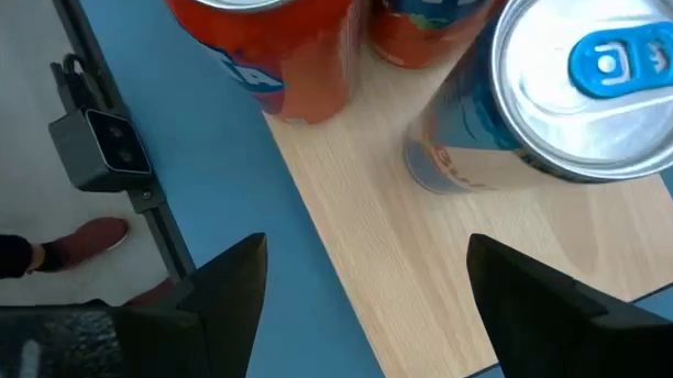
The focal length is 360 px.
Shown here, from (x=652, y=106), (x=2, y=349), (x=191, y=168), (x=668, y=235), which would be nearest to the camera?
(x=2, y=349)

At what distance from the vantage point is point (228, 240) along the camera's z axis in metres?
0.254

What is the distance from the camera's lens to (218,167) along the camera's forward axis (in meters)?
0.257

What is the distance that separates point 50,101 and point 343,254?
1.234 m

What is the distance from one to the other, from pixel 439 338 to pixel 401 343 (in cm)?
2.2

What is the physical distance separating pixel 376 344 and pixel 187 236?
0.151 meters

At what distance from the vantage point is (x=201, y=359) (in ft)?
0.210

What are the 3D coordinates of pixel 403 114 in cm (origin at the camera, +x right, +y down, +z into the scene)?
(3.9, -4.3, 20.8)

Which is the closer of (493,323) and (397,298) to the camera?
(493,323)

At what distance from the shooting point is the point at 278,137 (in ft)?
0.693

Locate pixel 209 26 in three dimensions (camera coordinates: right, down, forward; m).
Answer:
(-0.036, -0.046, 0.101)

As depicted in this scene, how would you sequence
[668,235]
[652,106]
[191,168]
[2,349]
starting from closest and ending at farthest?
[2,349] → [652,106] → [668,235] → [191,168]

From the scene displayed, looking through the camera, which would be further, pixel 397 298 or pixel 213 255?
pixel 213 255

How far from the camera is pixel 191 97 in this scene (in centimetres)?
26.0

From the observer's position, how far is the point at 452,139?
4.35 inches

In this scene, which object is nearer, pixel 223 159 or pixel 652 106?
pixel 652 106

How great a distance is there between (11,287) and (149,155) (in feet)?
4.079

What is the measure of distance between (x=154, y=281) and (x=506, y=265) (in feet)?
3.894

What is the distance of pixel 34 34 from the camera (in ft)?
3.442

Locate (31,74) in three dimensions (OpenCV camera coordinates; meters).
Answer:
(-0.905, -0.340, 1.049)

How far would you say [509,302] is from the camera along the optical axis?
0.271 ft

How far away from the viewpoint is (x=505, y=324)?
8.4 centimetres

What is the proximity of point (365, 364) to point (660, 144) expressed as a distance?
0.719 feet
